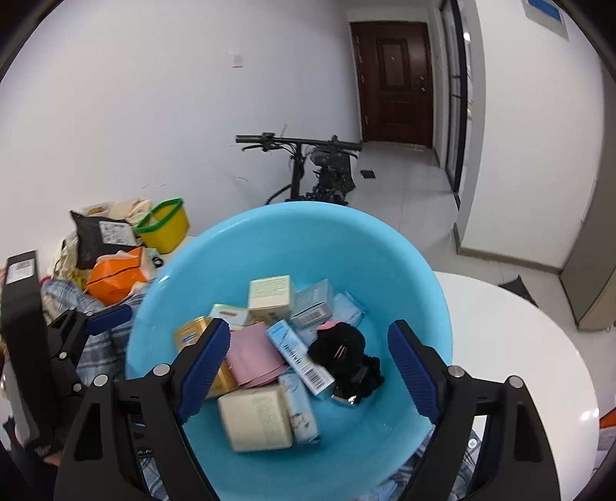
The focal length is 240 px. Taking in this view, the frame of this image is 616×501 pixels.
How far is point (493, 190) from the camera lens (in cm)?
102.0

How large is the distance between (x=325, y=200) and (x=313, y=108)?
1.04 m

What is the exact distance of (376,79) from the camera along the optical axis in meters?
2.63

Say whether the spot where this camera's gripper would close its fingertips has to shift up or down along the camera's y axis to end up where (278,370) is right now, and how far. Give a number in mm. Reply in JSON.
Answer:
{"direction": "down", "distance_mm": 76}

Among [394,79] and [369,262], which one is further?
[394,79]

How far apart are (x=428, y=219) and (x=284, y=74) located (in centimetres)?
155.8

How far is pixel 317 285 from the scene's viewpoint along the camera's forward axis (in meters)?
0.29

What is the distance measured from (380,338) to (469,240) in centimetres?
148.2

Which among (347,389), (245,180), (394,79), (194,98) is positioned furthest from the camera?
(394,79)

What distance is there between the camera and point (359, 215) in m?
0.24

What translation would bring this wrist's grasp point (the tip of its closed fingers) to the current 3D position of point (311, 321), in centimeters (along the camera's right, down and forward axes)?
(0.4, 3.4, 12.9)

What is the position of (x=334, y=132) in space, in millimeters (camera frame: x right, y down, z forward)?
(295, -1345, 2274)

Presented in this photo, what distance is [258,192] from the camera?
1.35 meters

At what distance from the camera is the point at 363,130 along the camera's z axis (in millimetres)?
3283

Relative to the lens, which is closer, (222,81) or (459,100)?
(222,81)

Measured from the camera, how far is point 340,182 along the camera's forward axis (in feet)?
4.94

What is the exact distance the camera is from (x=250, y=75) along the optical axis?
100.7 centimetres

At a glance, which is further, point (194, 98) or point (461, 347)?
point (194, 98)

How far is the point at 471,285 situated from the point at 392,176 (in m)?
2.40

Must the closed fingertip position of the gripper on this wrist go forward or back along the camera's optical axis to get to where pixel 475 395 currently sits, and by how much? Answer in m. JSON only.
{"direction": "back", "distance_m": 0.074}

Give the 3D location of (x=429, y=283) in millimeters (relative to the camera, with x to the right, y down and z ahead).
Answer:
(100, 20, 174)

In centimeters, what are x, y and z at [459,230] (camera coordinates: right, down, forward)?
(106.9, -19.6, 140.9)

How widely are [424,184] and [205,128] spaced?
2.16 meters

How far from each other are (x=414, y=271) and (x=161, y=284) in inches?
11.01

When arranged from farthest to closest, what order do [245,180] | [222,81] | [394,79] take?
[394,79], [245,180], [222,81]

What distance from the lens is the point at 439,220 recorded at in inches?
67.22

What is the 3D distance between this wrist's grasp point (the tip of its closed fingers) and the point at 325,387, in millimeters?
105
